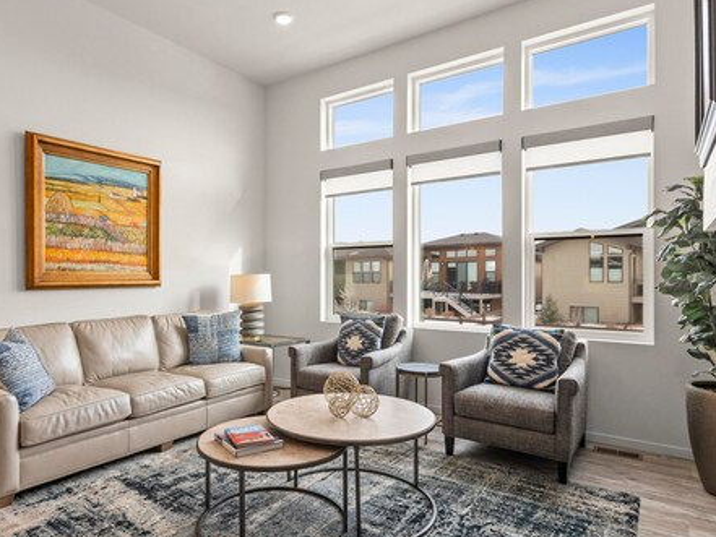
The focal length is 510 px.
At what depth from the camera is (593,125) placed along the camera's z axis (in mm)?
3790

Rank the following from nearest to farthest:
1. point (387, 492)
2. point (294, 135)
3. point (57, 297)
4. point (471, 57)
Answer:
point (387, 492), point (57, 297), point (471, 57), point (294, 135)

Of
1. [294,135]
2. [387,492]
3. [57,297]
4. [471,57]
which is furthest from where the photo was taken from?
[294,135]

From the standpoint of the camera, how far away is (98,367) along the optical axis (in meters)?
3.37

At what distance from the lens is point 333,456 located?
2148mm

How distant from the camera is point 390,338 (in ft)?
13.8

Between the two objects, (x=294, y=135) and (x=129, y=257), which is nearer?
(x=129, y=257)

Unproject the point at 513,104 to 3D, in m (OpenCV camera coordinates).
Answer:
(1.17, -1.25, 4.10)

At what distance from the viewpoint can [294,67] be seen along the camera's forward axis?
504 cm

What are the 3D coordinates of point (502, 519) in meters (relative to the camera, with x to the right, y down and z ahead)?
(0.67, 1.19, 2.49)

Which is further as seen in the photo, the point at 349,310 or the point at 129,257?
the point at 349,310

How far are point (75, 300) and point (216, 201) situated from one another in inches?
66.3

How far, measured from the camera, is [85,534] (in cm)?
216

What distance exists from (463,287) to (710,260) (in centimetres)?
177

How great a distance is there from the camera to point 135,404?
3027 mm

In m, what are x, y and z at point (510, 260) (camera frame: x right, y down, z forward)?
(1.15, -0.06, 4.10)

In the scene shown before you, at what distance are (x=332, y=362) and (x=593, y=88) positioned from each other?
112 inches

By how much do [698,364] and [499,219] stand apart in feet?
5.27

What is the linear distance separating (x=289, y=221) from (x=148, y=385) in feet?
8.23

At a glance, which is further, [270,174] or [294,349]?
[270,174]

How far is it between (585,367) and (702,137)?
1660mm

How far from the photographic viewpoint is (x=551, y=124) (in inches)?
156

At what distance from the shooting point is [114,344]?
3.51 m
